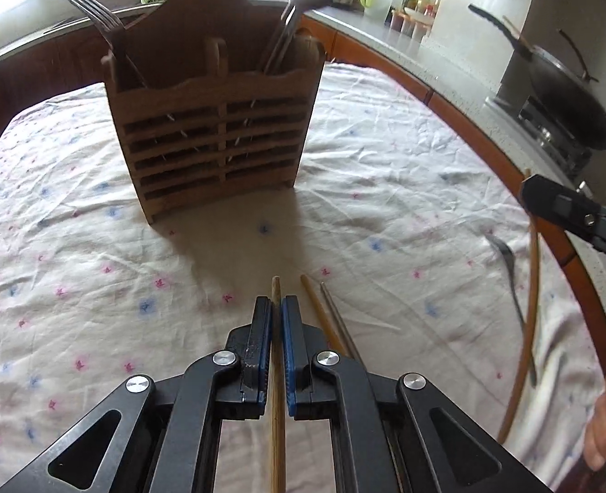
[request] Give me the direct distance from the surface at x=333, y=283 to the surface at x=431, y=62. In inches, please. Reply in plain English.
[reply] Measured point to point, the surface at x=333, y=283 and the surface at x=431, y=62 are 28.8 inches apart.
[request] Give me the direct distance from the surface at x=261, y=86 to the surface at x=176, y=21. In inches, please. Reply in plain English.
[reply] Measured point to point, the surface at x=261, y=86 and the surface at x=176, y=21 are 3.4 inches apart.
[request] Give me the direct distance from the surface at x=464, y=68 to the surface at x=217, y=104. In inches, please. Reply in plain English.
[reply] Measured point to point, the surface at x=464, y=68 and the surface at x=217, y=104 are 36.0 inches apart.
